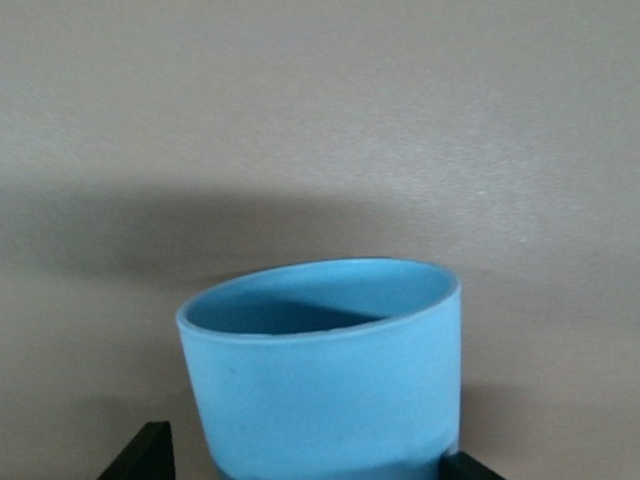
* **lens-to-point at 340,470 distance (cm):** 11.9
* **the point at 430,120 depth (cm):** 16.2
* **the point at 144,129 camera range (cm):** 16.4
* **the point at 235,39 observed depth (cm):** 16.1
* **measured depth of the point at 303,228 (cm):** 16.5
